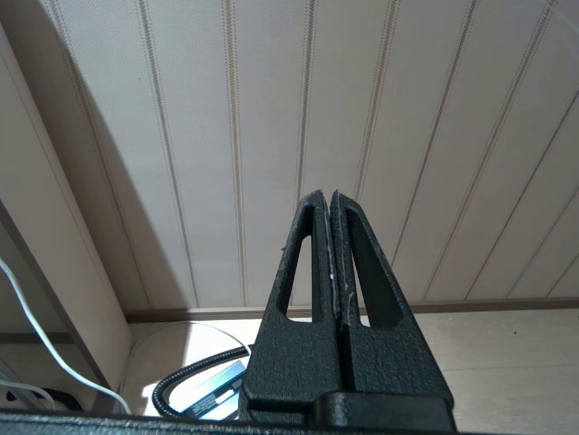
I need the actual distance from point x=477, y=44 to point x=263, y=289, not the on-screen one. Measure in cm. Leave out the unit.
77.6
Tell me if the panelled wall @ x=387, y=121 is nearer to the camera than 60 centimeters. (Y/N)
N
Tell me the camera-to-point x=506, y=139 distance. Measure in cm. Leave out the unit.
79.0
